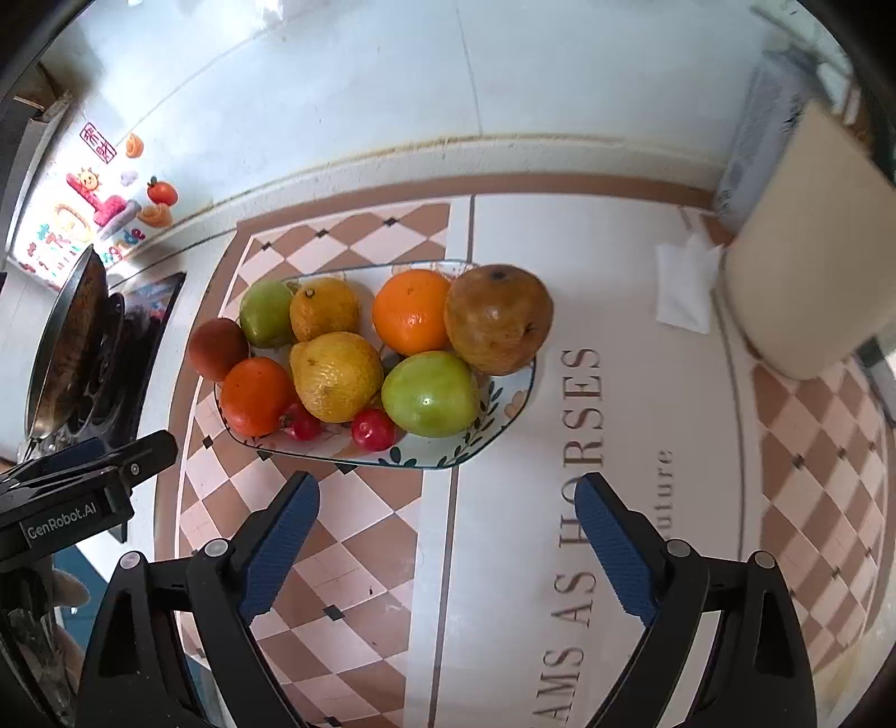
In this photo, which way should my eyes move to go from the brown pear to the orange at (256, 390), left or right? -> Left
Starting from the centre of the picture, which direction leads toward the orange at (256, 390), left or right? -> Left
